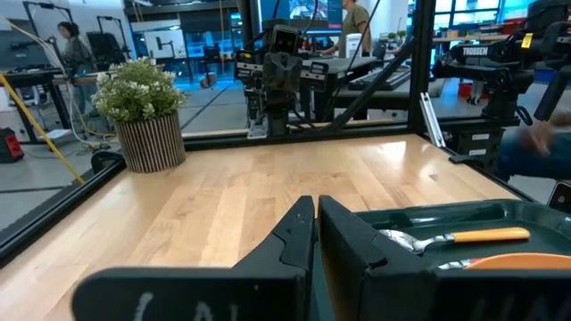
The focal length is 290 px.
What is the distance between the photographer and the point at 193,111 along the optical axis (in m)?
4.770

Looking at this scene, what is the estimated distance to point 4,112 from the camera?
4115 millimetres

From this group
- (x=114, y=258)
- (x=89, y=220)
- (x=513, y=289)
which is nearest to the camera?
(x=513, y=289)

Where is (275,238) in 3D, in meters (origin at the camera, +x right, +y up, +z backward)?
(-0.003, -0.019, -0.072)

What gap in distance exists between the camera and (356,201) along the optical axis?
0.459 metres

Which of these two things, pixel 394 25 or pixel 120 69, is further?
pixel 394 25

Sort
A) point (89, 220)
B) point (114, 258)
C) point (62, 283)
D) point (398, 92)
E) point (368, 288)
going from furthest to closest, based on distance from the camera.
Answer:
point (398, 92), point (89, 220), point (114, 258), point (62, 283), point (368, 288)

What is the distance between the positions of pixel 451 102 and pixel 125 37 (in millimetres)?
5069

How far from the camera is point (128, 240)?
1.322 feet

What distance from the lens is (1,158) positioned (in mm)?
3259

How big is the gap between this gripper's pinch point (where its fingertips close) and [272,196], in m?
0.385

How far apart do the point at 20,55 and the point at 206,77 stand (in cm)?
235.9

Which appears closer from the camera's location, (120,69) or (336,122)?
(120,69)

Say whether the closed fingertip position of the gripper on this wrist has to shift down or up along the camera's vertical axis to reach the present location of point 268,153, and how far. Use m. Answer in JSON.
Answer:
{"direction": "up", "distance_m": 0.042}

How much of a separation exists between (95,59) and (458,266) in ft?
17.022

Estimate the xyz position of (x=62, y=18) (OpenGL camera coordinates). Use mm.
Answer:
(-3073, 1981, -3904)

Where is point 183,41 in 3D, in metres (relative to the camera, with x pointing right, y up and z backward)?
(-1.696, 1.977, -4.661)

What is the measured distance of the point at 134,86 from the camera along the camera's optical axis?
547mm

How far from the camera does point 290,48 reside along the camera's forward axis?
0.588m

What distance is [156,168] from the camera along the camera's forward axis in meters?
0.626

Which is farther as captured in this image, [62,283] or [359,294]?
[62,283]

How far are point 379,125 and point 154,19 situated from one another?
4.887m

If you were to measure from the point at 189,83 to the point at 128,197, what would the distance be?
476.9 cm

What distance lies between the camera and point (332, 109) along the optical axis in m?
1.050

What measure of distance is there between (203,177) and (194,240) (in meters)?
0.208

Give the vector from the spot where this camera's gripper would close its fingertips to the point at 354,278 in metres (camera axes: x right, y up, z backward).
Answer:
(0.005, -0.007, 0.044)

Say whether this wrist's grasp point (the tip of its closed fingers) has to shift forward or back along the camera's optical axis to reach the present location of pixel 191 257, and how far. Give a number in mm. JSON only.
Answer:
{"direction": "forward", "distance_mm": 250}
